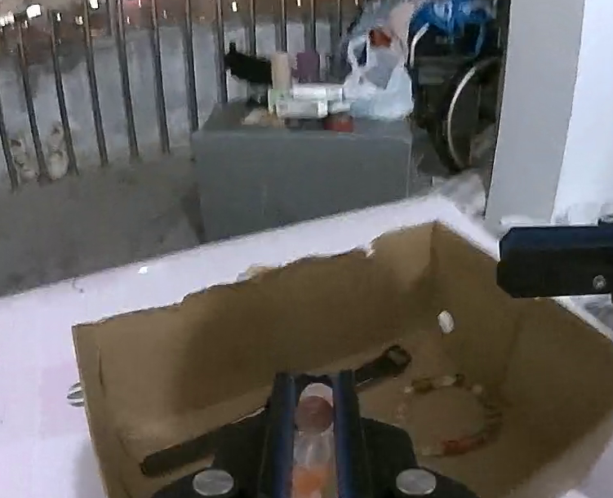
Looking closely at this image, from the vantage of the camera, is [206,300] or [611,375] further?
[206,300]

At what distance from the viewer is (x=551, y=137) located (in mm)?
1304

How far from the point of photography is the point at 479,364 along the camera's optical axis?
1.275 feet

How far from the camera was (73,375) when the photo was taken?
41.6 cm

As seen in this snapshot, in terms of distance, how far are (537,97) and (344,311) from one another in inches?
48.14

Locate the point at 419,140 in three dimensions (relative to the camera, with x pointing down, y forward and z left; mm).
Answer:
(-421, 1867, -431)

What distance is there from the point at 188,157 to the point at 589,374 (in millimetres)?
2178

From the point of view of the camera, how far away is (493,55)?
160.0cm

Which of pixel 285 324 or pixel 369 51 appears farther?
pixel 369 51

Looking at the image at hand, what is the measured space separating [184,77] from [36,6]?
0.88 meters

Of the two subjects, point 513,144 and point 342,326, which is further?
point 513,144

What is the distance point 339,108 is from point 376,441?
4.099ft

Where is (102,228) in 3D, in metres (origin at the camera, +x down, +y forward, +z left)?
(-0.076, 1.715, 0.739)

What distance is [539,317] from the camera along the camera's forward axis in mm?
318

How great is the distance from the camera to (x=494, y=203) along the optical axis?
1596 mm

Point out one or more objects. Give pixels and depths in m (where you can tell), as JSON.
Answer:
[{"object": "pale beaded bracelet", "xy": [463, 417]}, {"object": "open cardboard box", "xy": [556, 349], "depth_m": 0.309}]

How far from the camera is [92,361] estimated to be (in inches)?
12.03

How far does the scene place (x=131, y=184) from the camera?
2.04 metres
